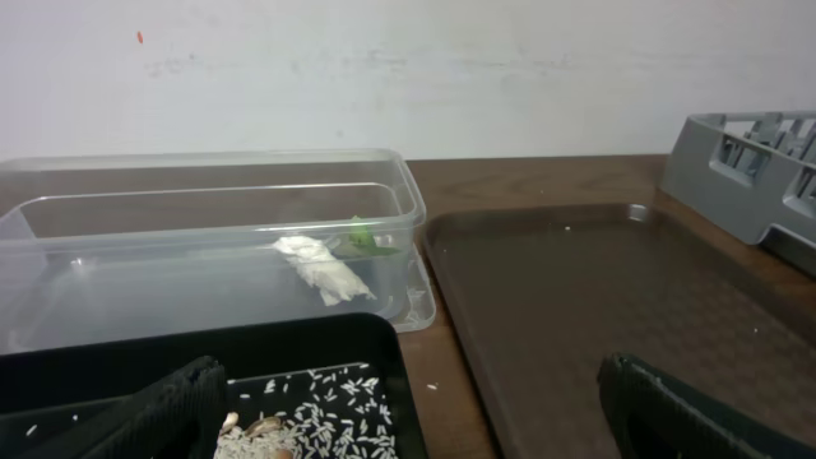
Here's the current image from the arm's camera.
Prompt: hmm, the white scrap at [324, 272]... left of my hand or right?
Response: left

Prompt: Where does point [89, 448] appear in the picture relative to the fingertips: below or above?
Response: below

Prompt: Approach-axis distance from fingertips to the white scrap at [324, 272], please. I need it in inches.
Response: 7.0

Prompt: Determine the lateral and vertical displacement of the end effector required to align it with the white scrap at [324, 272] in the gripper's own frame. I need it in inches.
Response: 2.4 left; 3.2 down

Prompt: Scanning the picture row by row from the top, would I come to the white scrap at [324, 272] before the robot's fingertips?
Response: yes

